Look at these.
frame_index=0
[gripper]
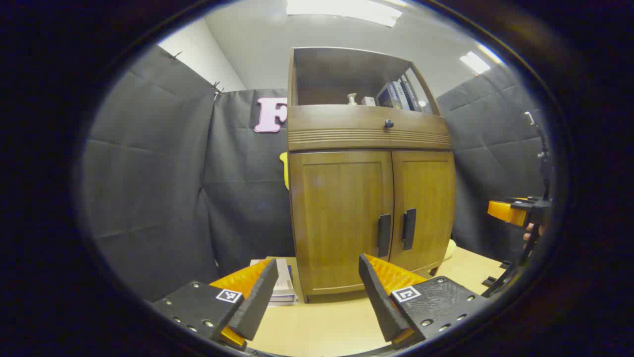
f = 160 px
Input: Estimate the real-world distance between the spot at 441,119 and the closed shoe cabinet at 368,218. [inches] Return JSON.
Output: {"answer_in": 13.8}
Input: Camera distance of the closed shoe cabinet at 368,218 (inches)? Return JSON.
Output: {"answer_in": 13.3}
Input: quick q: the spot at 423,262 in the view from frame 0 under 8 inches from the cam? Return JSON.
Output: {"answer": false}
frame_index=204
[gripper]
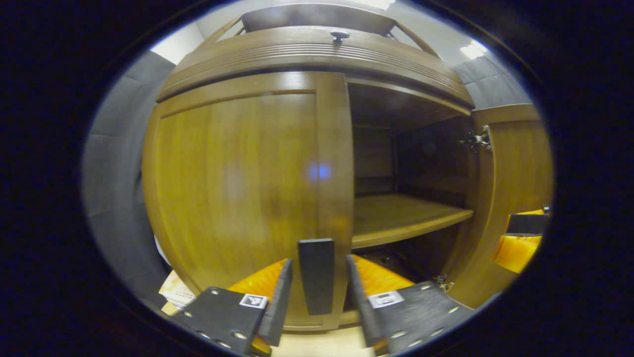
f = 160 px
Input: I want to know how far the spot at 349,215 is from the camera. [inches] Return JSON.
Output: {"answer_in": 5.1}
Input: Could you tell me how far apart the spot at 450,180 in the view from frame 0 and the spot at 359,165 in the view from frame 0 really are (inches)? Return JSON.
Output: {"answer_in": 9.4}
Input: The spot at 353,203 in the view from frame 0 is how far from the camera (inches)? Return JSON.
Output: {"answer_in": 13.5}
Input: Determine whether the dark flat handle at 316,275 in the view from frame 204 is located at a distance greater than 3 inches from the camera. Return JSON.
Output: {"answer": true}
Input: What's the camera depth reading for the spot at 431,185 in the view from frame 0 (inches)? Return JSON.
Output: {"answer_in": 11.5}
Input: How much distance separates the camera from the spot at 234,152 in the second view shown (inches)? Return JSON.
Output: {"answer_in": 4.5}
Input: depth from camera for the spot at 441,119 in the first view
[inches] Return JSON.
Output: {"answer_in": 11.4}
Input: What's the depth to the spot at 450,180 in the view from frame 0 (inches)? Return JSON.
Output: {"answer_in": 11.1}
